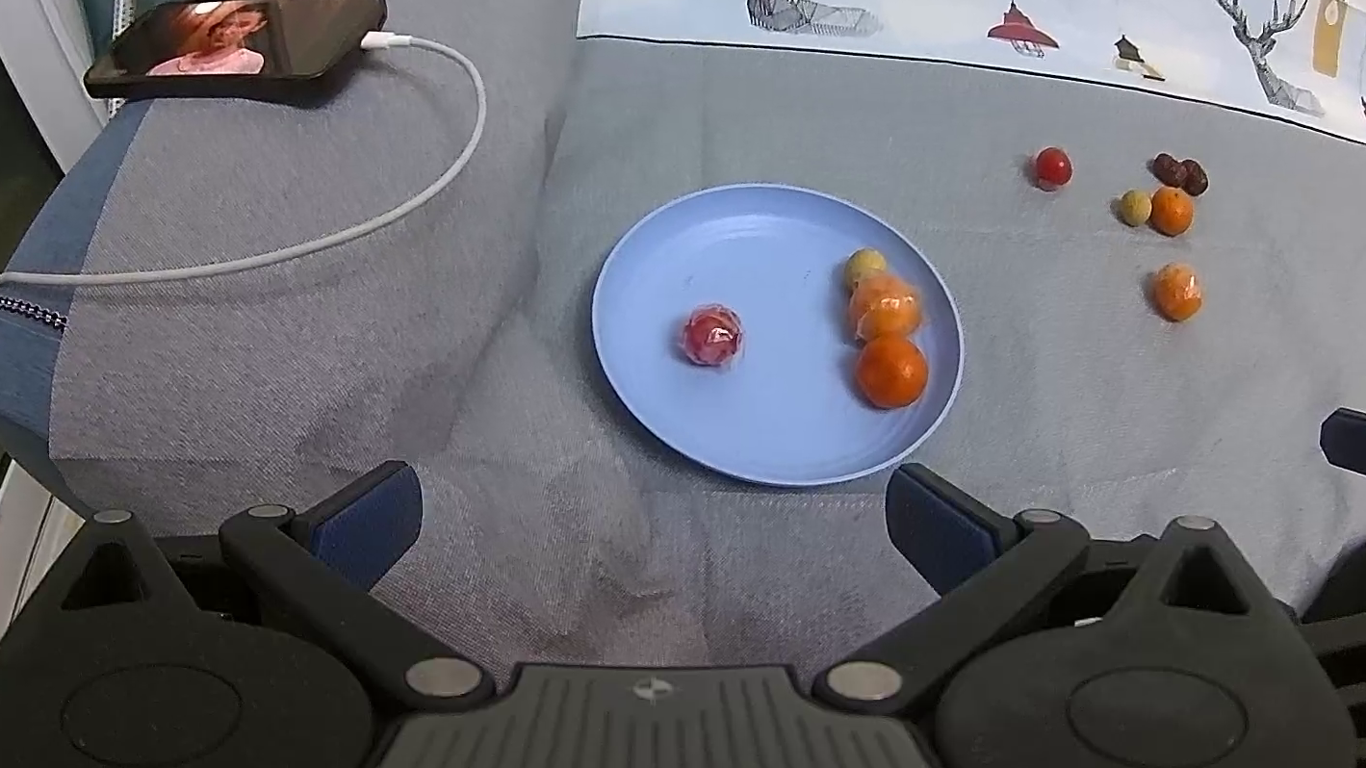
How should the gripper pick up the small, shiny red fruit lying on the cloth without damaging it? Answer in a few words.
Gently, with a light squeeze
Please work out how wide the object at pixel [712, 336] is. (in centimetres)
3.1
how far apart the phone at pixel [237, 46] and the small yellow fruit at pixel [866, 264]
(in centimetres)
35.5
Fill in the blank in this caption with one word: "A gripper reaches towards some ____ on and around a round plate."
Fruit
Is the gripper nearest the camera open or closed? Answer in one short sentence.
Its jaws are wide open.
